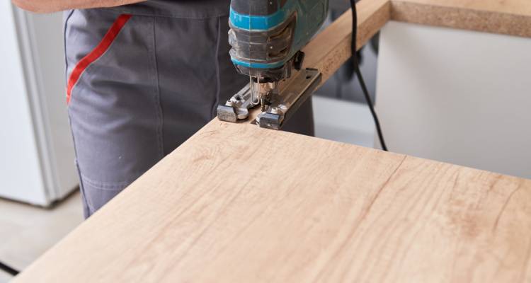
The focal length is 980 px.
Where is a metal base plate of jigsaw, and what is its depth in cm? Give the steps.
Position in the image: (276, 102)
Edge pixels: (220, 119), (320, 82)
Span in the image = sqrt((320 - 220)^2 + (119 - 82)^2) = 107 px
Physical span: about 13.3 cm
Distance from the camera = focal length * physical span / span in the image = 980 * 13.3 / 107 = 121.8 cm
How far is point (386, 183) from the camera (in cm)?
107.6
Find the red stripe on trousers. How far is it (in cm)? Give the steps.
Position in the image: (95, 53)
Edge pixels: (66, 102), (127, 14)
Span in the image = sqrt((127 - 66)^2 + (102 - 14)^2) = 107 px
Physical span: about 14.9 cm
Distance from the camera = focal length * physical span / span in the image = 980 * 14.9 / 107 = 136.5 cm
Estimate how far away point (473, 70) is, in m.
1.509
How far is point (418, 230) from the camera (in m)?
1.014
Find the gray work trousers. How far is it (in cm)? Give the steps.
Position in the image: (143, 90)
Edge pixels: (75, 139), (228, 29)
Span in the image = sqrt((228 - 75)^2 + (139 - 29)^2) = 188 px
Physical span: about 26.5 cm
Distance from the camera = focal length * physical span / span in the image = 980 * 26.5 / 188 = 138.1 cm
